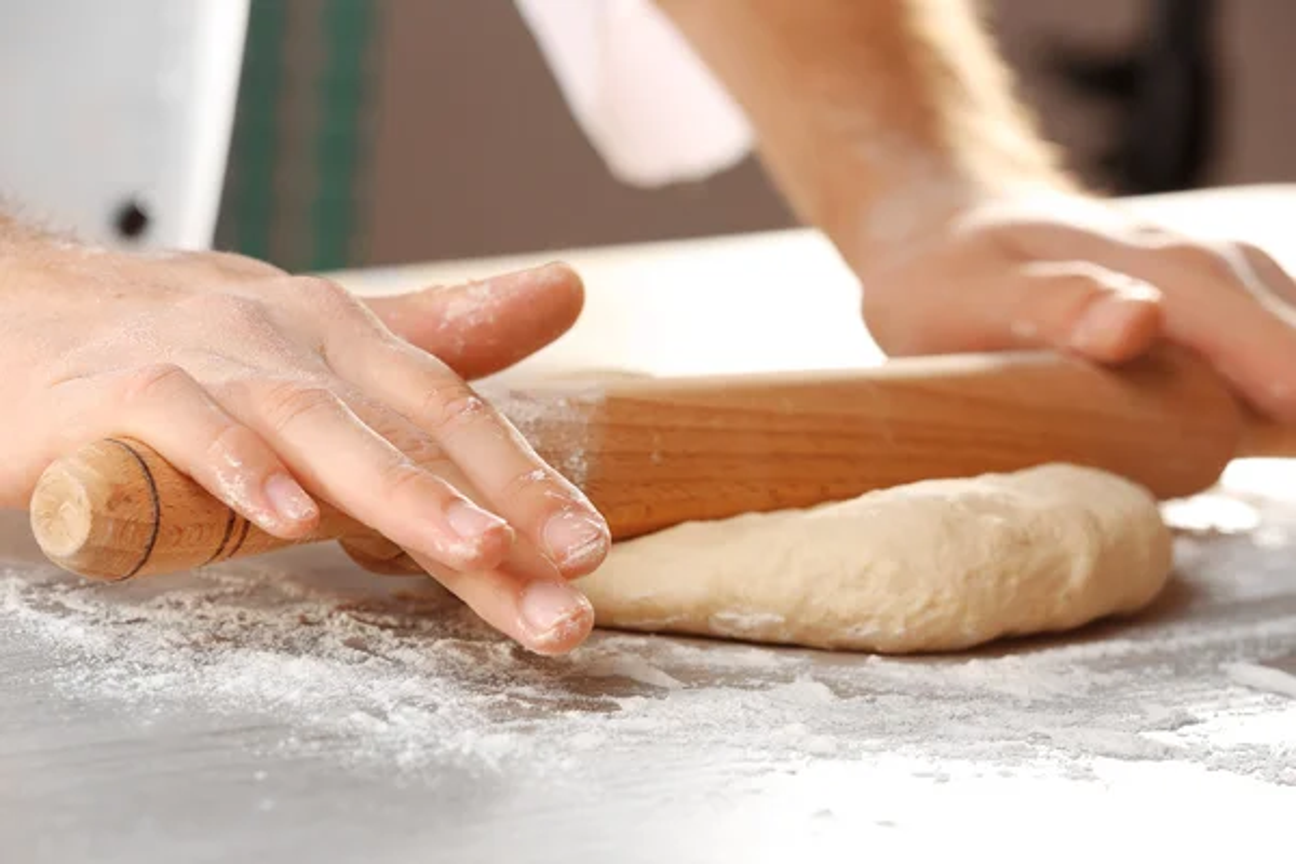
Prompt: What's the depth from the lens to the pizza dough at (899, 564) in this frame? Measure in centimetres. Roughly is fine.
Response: I'd say 76 cm.

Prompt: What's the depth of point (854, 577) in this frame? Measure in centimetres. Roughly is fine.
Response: I'd say 76 cm.

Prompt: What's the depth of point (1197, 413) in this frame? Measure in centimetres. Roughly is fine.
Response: I'd say 90 cm.

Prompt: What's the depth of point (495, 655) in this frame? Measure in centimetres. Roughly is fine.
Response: I'd say 71 cm.

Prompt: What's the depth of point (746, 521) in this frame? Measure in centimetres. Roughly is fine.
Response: I'd say 79 cm.

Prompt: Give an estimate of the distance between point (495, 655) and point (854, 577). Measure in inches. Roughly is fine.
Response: My estimate is 5 in.

